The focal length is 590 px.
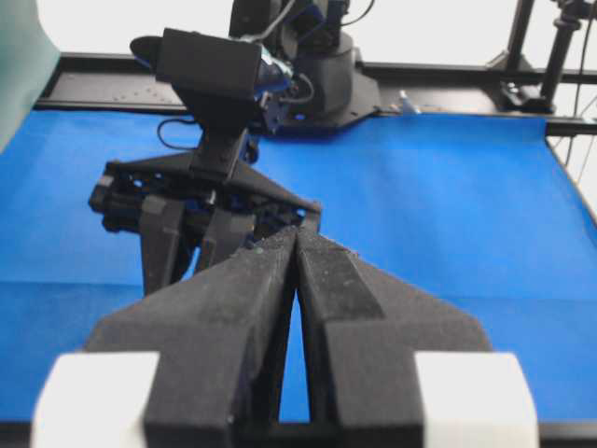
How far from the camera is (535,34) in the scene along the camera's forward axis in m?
0.915

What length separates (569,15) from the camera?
29.42 inches

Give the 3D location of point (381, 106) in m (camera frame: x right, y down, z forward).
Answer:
(0.125, -0.150, 0.787)

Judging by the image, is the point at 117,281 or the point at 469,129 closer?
the point at 117,281

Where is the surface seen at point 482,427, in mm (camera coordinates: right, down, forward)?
(17, 18, 50)

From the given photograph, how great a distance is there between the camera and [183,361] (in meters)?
0.055

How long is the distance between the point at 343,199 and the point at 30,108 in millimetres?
417

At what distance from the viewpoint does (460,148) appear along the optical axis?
28.36 inches

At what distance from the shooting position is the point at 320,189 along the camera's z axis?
642 mm

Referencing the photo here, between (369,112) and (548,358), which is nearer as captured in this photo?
(548,358)

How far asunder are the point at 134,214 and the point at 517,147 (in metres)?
0.536

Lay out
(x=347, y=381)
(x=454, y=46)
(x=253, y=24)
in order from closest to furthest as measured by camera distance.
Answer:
(x=347, y=381) → (x=253, y=24) → (x=454, y=46)

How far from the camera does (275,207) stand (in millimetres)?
347

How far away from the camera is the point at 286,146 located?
0.711m

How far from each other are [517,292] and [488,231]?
8.3cm

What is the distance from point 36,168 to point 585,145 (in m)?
0.683

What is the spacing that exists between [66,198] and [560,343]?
18.99 inches

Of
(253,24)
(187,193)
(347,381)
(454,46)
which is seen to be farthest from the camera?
(454,46)

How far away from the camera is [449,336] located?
0.059m

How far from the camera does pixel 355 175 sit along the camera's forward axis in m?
0.665

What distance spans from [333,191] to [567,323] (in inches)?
10.29

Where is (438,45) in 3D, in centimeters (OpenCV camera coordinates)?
(24.6, -28.5, 96.5)
